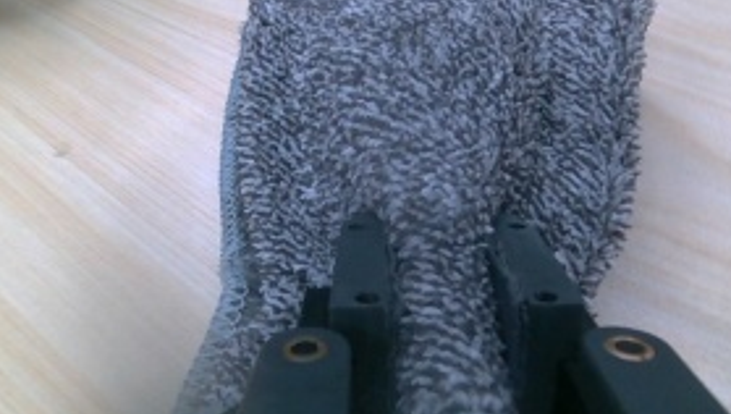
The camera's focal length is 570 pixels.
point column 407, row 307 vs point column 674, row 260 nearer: Point column 407, row 307.
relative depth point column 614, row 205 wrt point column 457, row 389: 3.5 centimeters.
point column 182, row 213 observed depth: 16.7 centimeters.
